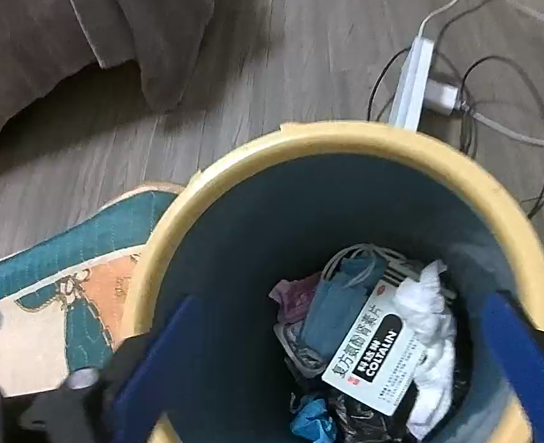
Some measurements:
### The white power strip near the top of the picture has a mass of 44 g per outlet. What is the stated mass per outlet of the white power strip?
The stated mass is 44 g per outlet.

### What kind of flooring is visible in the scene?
The floor is grey with a wood-grain appearance.

### depth from camera for the point at pixel column 431, row 339
(in mm)
about 292mm

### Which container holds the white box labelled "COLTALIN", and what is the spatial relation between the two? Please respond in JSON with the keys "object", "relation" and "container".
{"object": "white box labelled COLTALIN", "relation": "in", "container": "round bin"}

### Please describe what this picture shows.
The picture shows a view down into a round, dark-lined bin with a yellowish rim that contains assorted discarded items, with a patterned textile, grey fabric and cables visible around it.

